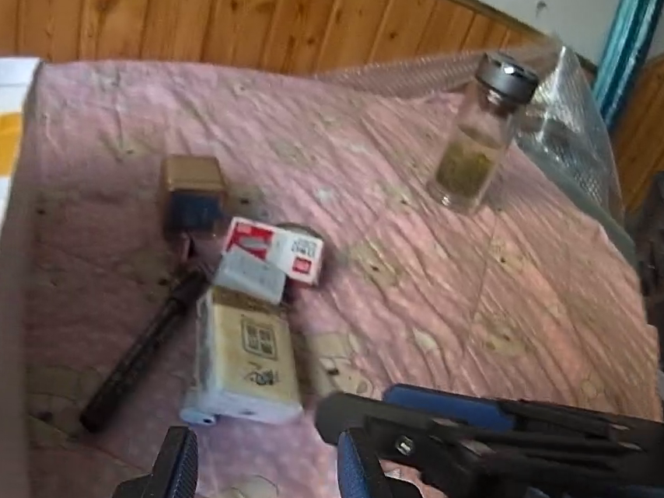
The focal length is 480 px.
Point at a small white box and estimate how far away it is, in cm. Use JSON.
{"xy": [253, 271], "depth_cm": 31.8}
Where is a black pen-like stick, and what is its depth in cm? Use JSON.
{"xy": [145, 345], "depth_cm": 27.2}
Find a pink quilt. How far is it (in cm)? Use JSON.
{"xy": [424, 236], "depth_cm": 44.4}
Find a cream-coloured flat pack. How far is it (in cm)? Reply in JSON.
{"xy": [250, 360], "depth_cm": 25.7}
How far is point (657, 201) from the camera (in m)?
0.11
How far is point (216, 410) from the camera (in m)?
0.25
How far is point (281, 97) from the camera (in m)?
0.62
